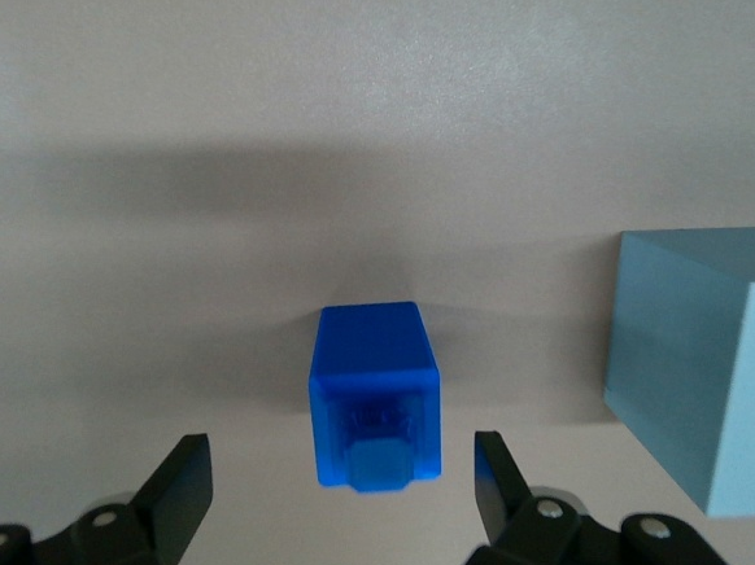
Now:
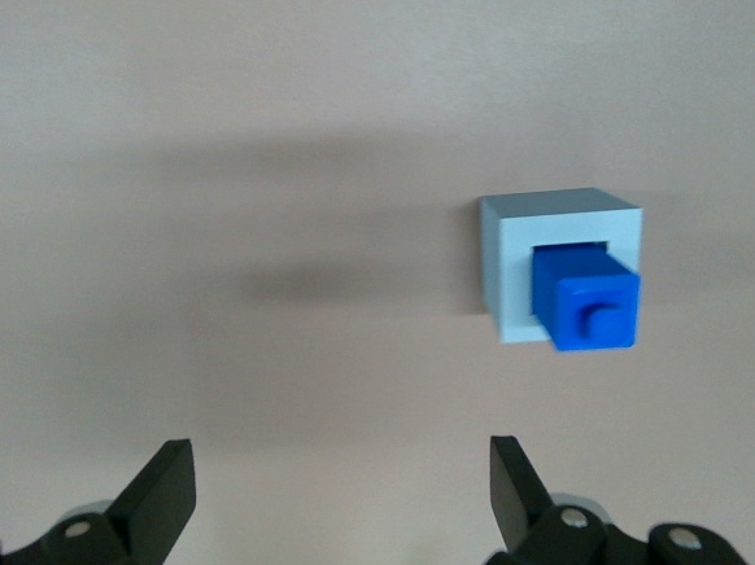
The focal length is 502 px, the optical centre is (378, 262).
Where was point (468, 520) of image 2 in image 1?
out of view
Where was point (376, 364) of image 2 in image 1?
[416, 510]
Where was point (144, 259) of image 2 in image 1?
[5, 332]
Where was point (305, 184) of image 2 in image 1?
[312, 206]
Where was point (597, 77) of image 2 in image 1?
out of view
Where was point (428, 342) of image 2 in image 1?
hidden
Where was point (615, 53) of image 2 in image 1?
out of view
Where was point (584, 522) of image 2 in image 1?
on the gripper
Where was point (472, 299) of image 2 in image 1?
[584, 407]
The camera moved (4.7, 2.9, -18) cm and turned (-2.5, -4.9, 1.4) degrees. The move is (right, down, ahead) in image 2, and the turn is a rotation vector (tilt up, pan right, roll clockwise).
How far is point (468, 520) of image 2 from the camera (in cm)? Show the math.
Same point in image 1: out of view, so can't triangulate
Depth by eye ≈ 49.7 cm
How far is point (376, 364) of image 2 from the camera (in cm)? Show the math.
Same point in image 1: (416, 510)
Lens distortion: small
Corrected for the turn = (416, 510) rotated by (2.5, 4.9, -1.4) degrees = (464, 484)
Parallax in y = 484 − 364 = 120 px
Pixels from centre = 484 − 262 = 222 px
Depth = (focal length × move down − pixels from centre × move ahead) / parallax = (502 × 2.9 − 222 × (-18)) / 120 = (1455.8 − (-3996)) / 120 = 5451.8 / 120 = 45.4 cm
